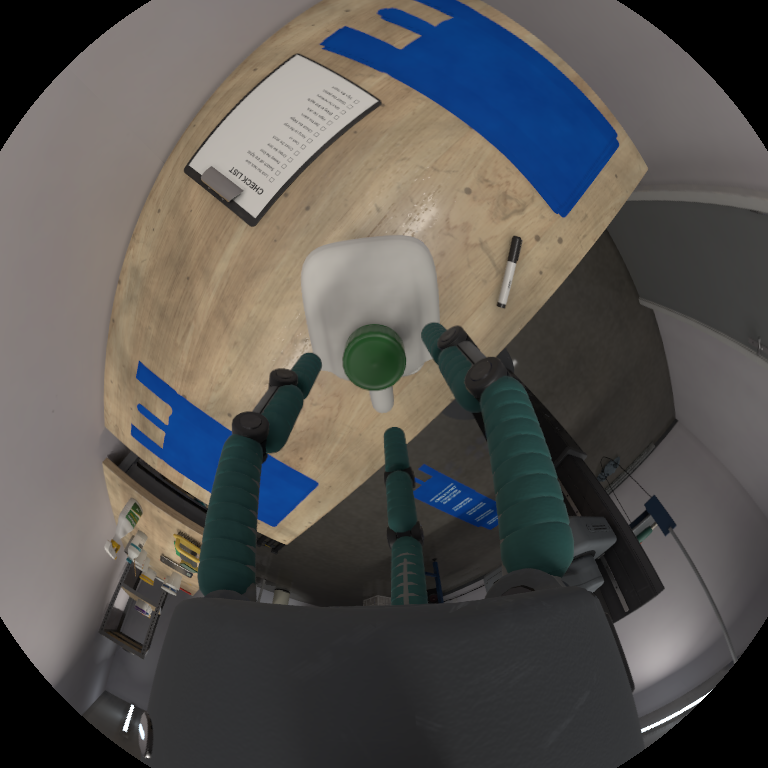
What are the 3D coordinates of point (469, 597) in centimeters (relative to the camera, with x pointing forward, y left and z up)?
(281.4, -119.0, -297.1)

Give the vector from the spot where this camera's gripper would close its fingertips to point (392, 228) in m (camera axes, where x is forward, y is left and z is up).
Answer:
(0.226, -0.017, 0.257)

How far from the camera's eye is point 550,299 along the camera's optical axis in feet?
4.18

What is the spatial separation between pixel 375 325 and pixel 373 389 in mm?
48

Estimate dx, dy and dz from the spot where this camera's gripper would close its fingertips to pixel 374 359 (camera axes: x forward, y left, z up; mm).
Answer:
(26, 4, 20)

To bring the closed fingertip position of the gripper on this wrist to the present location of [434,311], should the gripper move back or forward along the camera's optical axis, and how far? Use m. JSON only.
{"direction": "forward", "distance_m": 0.066}

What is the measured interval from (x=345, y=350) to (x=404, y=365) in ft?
0.14

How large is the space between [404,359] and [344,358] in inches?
1.69

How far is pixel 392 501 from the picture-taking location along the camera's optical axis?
5.40 inches

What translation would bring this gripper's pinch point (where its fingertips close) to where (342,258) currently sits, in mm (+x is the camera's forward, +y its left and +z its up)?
(41, 32, 108)

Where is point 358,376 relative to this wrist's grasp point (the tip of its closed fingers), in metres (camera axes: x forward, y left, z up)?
(0.032, 0.016, 0.008)

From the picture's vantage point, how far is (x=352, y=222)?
1.266 feet

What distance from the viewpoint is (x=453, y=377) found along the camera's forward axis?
100mm

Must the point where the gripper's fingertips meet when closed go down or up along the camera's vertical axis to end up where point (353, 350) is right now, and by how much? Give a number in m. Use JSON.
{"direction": "up", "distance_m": 0.026}

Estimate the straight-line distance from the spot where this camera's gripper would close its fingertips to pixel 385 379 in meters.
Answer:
0.03

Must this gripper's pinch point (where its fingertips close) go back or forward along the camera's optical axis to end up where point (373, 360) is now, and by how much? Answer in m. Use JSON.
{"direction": "forward", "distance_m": 0.026}

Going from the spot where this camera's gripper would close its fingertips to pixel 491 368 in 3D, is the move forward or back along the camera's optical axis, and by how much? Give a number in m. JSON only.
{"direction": "back", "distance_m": 0.085}

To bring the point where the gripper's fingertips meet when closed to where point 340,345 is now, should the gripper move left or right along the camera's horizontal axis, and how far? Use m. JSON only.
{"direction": "left", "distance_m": 0.034}

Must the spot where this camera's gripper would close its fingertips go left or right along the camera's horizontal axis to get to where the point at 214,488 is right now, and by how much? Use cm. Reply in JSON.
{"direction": "left", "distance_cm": 4.9}

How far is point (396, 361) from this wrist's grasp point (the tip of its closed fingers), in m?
0.04
